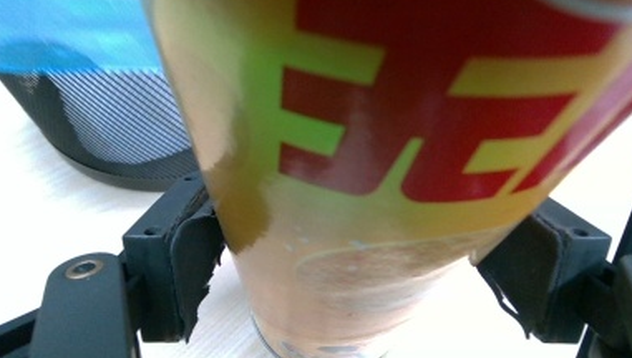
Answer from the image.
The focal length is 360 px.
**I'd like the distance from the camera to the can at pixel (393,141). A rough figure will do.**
4 centimeters

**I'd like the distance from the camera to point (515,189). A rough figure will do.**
5 centimeters

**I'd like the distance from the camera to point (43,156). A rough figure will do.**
25 centimeters

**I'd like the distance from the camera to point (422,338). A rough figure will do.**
20 centimeters

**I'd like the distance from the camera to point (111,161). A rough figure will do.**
22 centimeters

